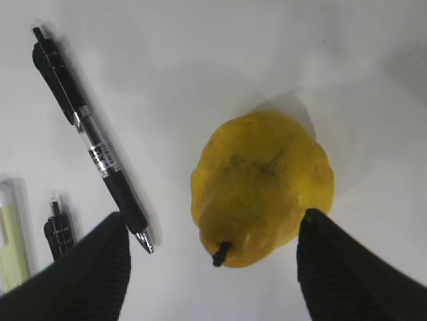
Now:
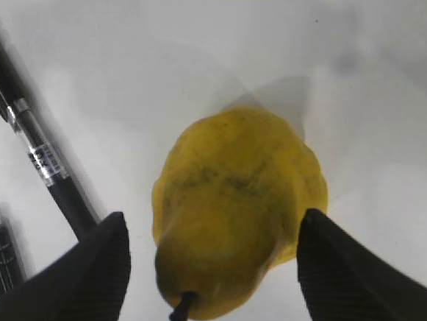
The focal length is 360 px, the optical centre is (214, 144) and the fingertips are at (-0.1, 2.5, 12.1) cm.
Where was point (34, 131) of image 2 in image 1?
[94, 132]
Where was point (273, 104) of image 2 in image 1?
[288, 109]
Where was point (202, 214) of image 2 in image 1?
[234, 187]
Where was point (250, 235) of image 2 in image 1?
[270, 204]
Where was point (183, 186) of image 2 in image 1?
[218, 170]
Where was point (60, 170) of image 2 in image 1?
[113, 164]
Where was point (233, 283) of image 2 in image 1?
[259, 235]
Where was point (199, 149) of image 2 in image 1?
[230, 142]
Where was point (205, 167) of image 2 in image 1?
[235, 155]
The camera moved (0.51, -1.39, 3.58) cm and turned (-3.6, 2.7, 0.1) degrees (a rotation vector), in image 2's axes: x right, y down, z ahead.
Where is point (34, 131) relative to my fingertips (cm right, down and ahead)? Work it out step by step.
In image 1: (94, 132)
Lens distortion: small
Corrected for the turn = (94, 132) rotated by (3.6, -2.7, -0.1) degrees = (74, 109)
Disparity in x = 74 − 34 = 40 px
Pixels from centre = 74 − 214 = -140 px
Depth = (focal length × move right − pixels from centre × move ahead) / disparity = (360 × 0.51 − (-140) × 3.58) / 40 = (183.6 − (-501.2)) / 40 = 684.8 / 40 = 17.1 cm
Right of the camera = (x − centre x) × depth / focal length = (34 − 214) × 17.1 / 360 = -8.6 cm
Down from the camera = (y − centre y) × depth / focal length = (131 − 144) × 17.1 / 360 = -0.6 cm
From the fingertips = (right, down, depth) − fingertips = (-8.6, -0.6, 17.1) − (-0.1, 2.5, 12.1) = (-8.5, -3.1, 5.0) cm
Is that point where the fingertips would close? no
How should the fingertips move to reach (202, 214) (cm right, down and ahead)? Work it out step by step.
In image 1: (234, 187)
Lens distortion: small
Corrected for the turn = (234, 187) rotated by (3.6, -2.7, -0.1) degrees = (217, 164)
Disparity in y = 164 − 214 = -50 px
Pixels from centre = 164 − 144 = 20 px
Depth = (focal length × move down − pixels from centre × move ahead) / disparity = (360 × (-1.39) − 20 × 3.58) / (-50) = (-500.4 − 71.6) / (-50) = -572 / (-50) = 11.4 cm
Right of the camera = (x − centre x) × depth / focal length = (202 − 214) × 11.4 / 360 = -0.4 cm
Down from the camera = (y − centre y) × depth / focal length = (214 − 144) × 11.4 / 360 = 2.2 cm
From the fingertips = (right, down, depth) − fingertips = (-0.4, 2.2, 11.4) − (-0.1, 2.5, 12.1) = (-0.3, -0.3, -0.7) cm
Is that point where the fingertips would close? yes
